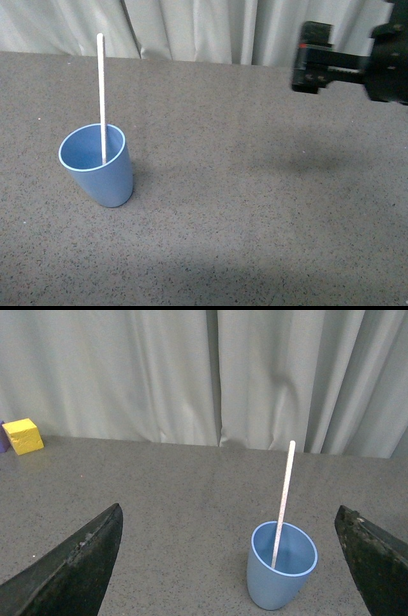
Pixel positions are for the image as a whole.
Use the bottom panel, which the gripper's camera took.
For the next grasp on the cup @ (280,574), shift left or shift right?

right

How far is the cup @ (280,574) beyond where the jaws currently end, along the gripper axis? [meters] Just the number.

0.102

